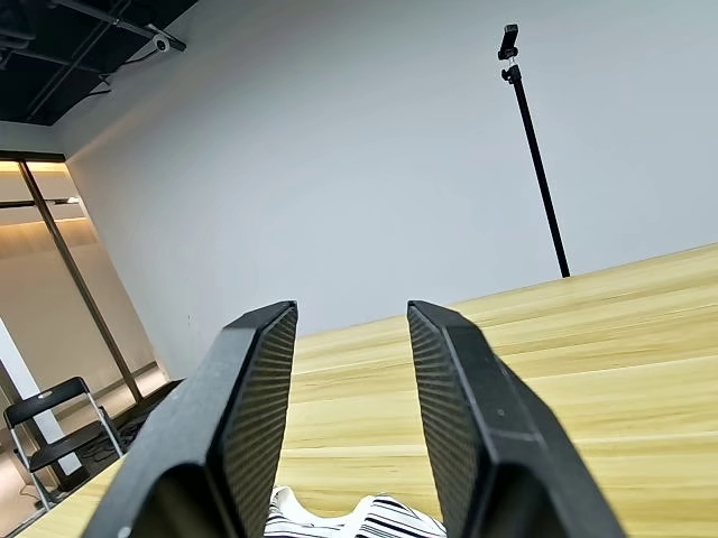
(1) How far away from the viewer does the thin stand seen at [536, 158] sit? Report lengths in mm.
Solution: Approximately 893 millimetres.
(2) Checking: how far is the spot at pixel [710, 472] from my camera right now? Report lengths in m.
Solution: About 0.264 metres from the camera.
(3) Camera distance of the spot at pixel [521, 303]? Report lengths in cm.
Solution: Roughly 73.9 centimetres from the viewpoint.
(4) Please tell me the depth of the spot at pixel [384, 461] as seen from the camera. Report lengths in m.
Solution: 0.424 metres from the camera.
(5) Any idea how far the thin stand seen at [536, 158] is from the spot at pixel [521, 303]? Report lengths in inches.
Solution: That's roughly 16.5 inches.
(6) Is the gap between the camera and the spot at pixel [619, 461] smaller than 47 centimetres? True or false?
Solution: true
